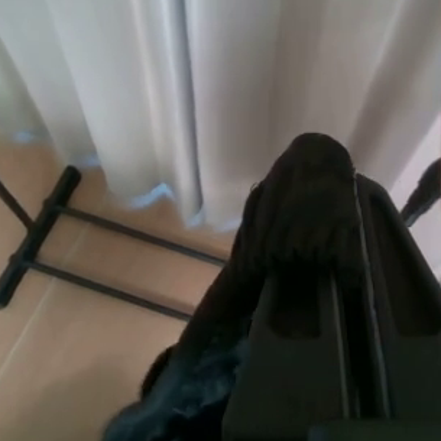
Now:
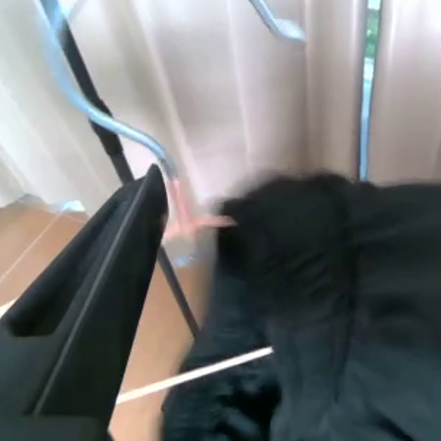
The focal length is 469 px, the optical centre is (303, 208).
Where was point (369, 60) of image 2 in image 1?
out of view
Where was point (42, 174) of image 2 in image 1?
out of view
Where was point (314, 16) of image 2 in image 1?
out of view
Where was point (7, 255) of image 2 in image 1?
out of view
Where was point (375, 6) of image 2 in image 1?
out of view
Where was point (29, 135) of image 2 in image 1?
out of view
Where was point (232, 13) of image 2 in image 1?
out of view
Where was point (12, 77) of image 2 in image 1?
out of view
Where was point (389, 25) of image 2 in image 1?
out of view
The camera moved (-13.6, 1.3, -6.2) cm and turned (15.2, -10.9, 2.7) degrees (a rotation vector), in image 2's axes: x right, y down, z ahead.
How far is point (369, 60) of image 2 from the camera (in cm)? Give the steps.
In image 1: out of view, so can't triangulate
Estimated depth ~ 67.1 cm
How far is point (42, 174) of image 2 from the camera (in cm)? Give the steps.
In image 1: out of view, so can't triangulate
Estimated depth ~ 149.6 cm
